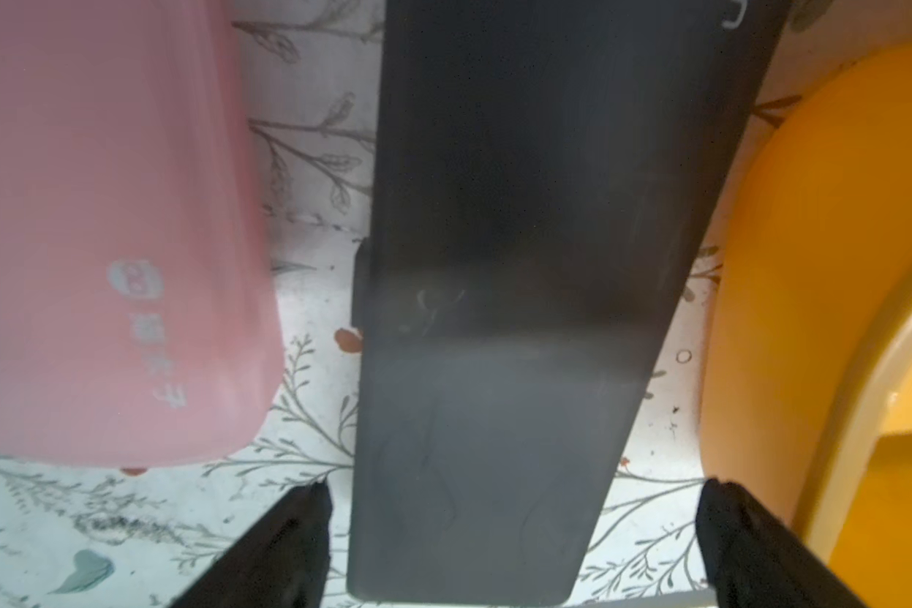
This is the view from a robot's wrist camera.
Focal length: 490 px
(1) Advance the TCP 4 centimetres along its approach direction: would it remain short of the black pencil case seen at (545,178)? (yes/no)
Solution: no
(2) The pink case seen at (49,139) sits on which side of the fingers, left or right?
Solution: left
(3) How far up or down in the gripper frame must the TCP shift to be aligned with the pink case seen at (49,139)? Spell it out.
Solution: up six centimetres
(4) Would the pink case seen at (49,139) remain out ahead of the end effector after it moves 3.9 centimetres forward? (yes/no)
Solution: no
